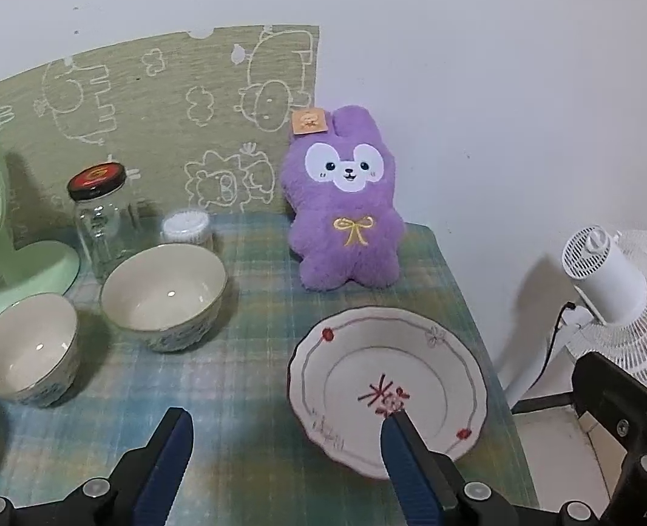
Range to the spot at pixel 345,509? 23.9cm
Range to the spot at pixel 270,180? 51.4cm
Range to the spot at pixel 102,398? 29.5cm
